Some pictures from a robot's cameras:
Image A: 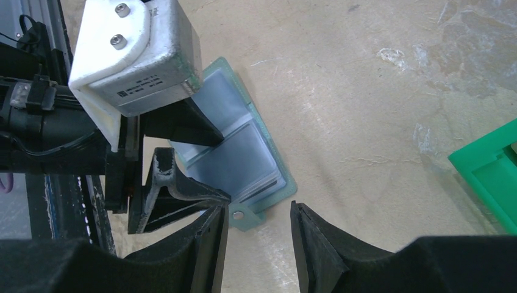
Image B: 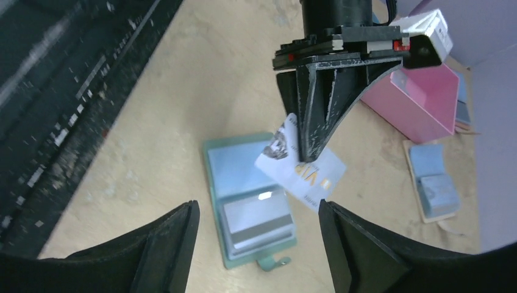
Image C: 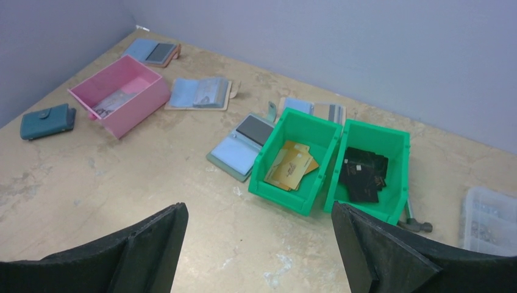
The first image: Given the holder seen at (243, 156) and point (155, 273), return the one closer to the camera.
Point (155, 273), it seems.
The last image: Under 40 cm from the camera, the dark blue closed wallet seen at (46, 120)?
Nope.
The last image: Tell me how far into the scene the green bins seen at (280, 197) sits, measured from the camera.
Maybe 47.9 cm.
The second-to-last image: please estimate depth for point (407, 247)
It's roughly 7.5 cm from the lens.
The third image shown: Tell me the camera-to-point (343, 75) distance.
About 62.9 cm.
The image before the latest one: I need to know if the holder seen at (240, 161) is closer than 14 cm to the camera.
Nope.
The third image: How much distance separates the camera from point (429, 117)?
Roughly 59.3 cm from the viewpoint.
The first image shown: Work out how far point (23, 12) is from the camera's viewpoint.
The depth is 49.8 cm.
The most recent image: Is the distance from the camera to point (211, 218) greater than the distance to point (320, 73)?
Nope.
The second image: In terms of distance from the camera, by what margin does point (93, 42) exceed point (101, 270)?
Close to 25.8 cm.
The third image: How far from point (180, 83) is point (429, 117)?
Roughly 61.2 cm.
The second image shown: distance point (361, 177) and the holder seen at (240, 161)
Around 22.1 cm, point to point.
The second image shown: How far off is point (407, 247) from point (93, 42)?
Estimated: 37.7 cm.
